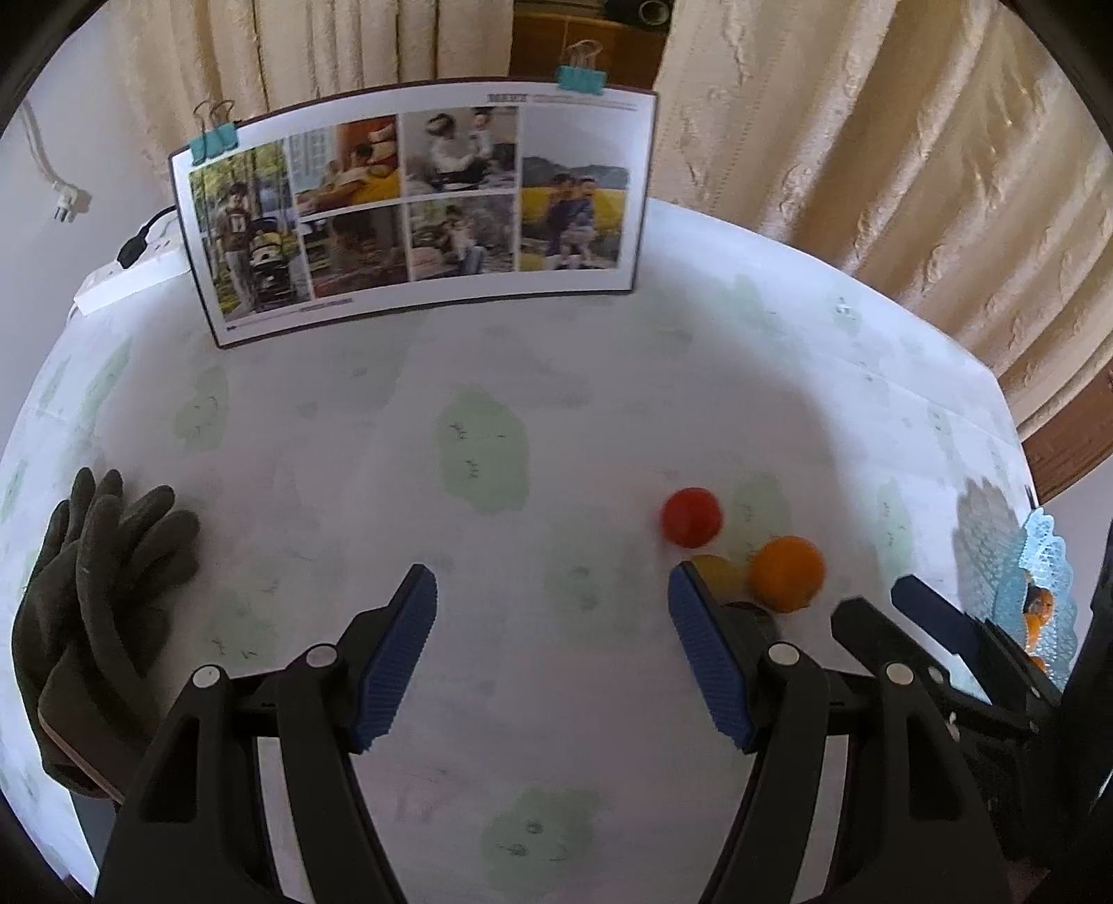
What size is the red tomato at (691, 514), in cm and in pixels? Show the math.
Physical size ≈ 2.9 cm
Opposite edges: (691, 487), (691, 548)
Size in the image = 548 - 487 = 61 px
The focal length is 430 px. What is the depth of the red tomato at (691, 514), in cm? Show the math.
Depth = focal length * physical size / size in the image = 430 * 2.9 / 61 = 20.4 cm
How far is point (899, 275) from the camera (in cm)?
47.0
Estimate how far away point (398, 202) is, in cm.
20.0
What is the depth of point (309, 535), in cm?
18.0
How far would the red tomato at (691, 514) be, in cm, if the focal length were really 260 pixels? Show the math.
Depth = focal length * physical size / size in the image = 260 * 2.9 / 61 = 12.4 cm
